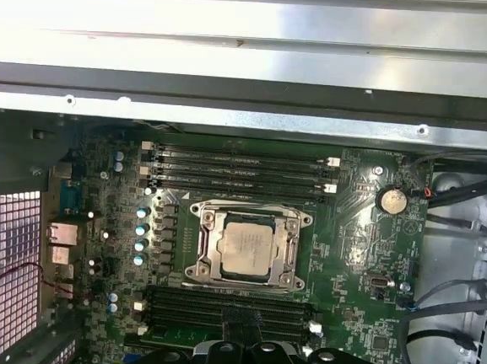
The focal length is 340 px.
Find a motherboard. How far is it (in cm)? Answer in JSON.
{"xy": [211, 228], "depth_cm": 28.7}
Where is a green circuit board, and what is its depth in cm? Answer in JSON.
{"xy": [354, 243], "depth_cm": 28.1}
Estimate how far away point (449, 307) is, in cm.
22.8
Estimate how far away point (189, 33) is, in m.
0.128
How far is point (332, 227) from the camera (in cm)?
28.2
